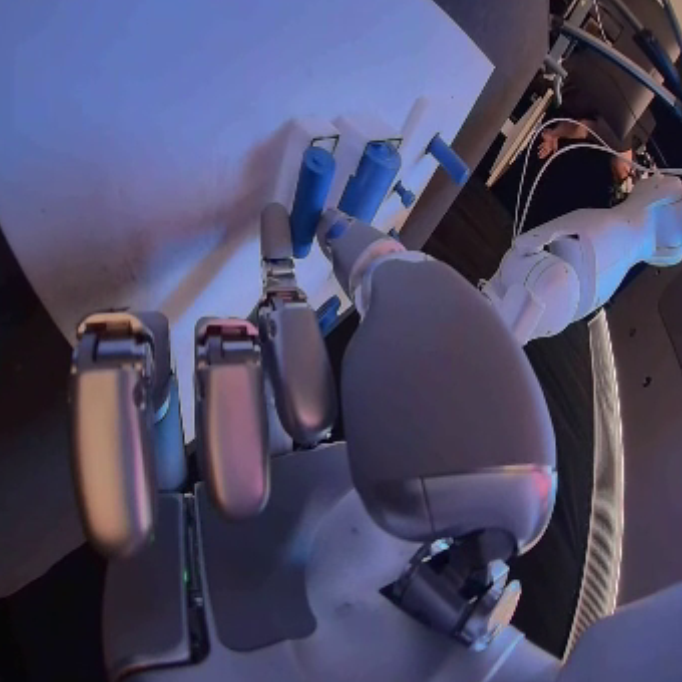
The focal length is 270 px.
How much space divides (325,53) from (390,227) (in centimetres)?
25.3

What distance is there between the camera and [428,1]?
9.0 cm

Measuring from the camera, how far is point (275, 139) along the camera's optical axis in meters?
0.100

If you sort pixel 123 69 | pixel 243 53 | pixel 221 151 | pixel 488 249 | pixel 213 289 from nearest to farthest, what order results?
pixel 123 69 < pixel 243 53 < pixel 221 151 < pixel 213 289 < pixel 488 249

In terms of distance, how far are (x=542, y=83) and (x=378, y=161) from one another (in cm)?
168.7

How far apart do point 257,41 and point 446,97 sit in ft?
0.624

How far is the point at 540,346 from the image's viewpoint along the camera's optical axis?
1.769 metres

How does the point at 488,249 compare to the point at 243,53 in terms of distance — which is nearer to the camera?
the point at 243,53

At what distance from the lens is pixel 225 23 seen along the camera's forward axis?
0.051 m

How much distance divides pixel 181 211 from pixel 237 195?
1.08 inches

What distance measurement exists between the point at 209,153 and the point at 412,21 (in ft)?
0.385

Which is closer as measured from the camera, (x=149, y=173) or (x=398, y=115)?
(x=149, y=173)

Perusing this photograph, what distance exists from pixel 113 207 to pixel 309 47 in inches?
3.38

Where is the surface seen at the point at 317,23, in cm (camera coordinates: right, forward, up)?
(-0.8, 7.0, 9.3)

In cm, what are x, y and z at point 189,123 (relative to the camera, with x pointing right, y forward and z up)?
(-5.0, 6.7, 5.5)

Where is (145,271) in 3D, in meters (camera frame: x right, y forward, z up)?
(-0.083, 0.094, 0.021)

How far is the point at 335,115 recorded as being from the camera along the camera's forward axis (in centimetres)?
11.4

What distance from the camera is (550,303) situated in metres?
0.268

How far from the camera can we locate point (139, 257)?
0.286 feet

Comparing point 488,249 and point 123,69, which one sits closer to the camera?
point 123,69

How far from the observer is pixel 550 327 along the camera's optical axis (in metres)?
0.284

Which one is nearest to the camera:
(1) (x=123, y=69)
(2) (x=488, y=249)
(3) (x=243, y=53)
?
(1) (x=123, y=69)

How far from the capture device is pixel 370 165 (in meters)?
0.124
